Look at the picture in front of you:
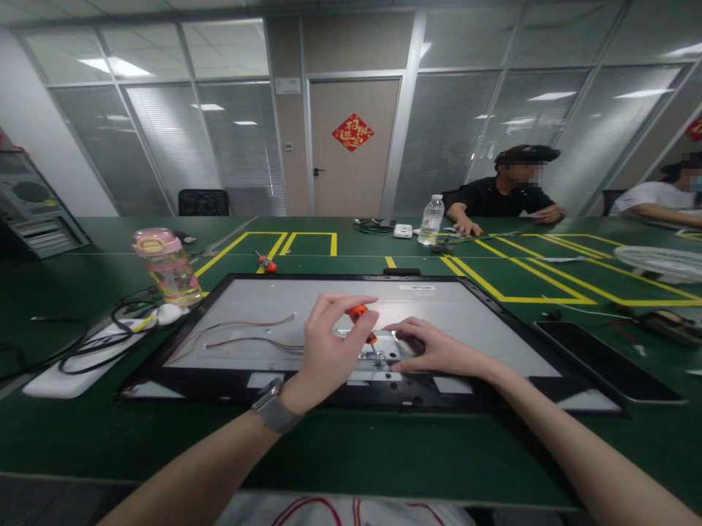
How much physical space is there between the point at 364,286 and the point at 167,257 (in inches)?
17.51

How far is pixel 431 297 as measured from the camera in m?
0.54

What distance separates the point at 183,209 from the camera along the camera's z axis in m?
1.78

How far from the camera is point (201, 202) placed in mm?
1807

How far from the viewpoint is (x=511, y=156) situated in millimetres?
1318

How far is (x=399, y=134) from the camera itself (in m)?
2.64

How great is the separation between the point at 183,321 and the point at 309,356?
1.064 ft

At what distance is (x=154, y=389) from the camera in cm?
27.4

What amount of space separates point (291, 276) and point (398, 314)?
291 millimetres

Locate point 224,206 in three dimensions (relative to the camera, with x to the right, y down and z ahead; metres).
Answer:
(-1.011, -0.595, 1.640)

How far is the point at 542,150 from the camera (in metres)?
1.25

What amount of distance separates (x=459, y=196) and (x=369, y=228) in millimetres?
839

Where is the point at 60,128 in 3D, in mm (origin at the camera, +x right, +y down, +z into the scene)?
(-3193, -1968, 1958)

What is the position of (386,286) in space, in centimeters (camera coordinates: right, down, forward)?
(8.0, 7.4, 56.5)

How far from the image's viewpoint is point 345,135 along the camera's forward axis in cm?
259.9

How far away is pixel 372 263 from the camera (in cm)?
69.7

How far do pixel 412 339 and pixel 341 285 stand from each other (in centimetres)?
22.1
